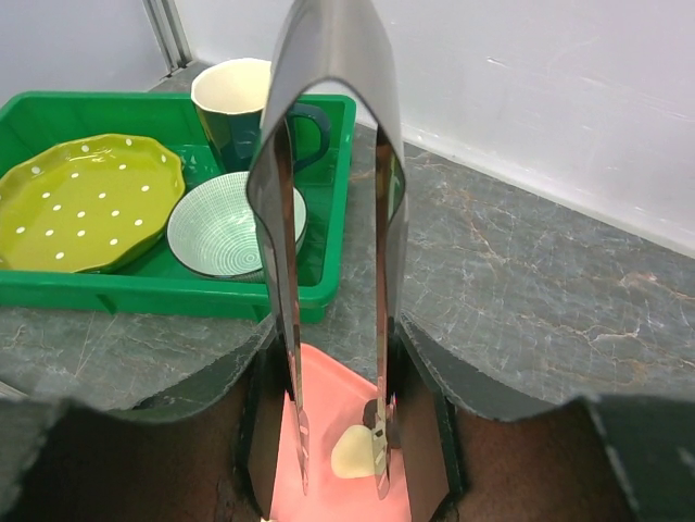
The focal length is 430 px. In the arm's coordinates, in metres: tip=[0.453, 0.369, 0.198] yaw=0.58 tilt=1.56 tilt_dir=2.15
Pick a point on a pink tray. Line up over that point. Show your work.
Pink tray: pixel (337, 394)
Where the gripper would land: (345, 452)
Gap right in the image ≈ -0.005 m
Gap up in the image ≈ 0.043 m
Image right, in the arm's axes = (cos(yaw), sin(yaw)) = (cos(0.58), sin(0.58)) = (0.836, 0.548)
Image up, in the arm's axes = (-sin(yaw), cos(yaw)) = (-0.548, 0.836)
Move = gap right × image right + gap up × image up = -0.005 × (0.836, 0.548) + 0.043 × (-0.548, 0.836) = (-0.028, 0.033) m
Goal = tip + move = (0.453, 0.369) + (-0.028, 0.033) = (0.425, 0.402) m
Length of the move = √((-0.028)² + 0.033²) = 0.043 m
Lined up before moving (within 0.02 m)? 0.043 ≥ 0.02, so no
